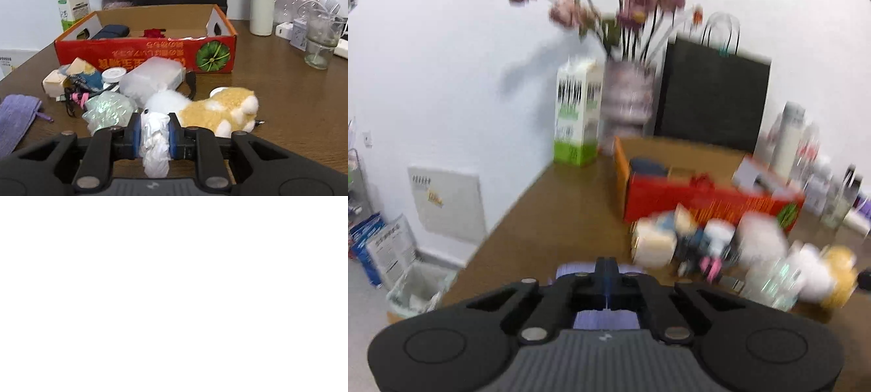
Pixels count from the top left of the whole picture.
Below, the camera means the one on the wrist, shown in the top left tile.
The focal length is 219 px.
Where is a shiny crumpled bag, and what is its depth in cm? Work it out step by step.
Location: (109, 110)
Opposite edges: (82, 117), (136, 103)
Apparent span = sqrt((136 - 82)**2 + (117 - 103)**2) = 56 px
Actual span ~ 6.6 cm
Distance from the camera = focal length * actual span / apparent span = 219 * 6.6 / 56 = 25.8 cm
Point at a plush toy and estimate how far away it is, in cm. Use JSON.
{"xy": [214, 110], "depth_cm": 20.3}
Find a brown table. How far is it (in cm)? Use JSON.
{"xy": [300, 119], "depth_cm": 24.7}
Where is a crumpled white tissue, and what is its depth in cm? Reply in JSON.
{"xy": [154, 144], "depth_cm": 10.9}
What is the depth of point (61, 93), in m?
0.331
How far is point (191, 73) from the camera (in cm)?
35.6
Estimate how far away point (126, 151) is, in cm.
9.0
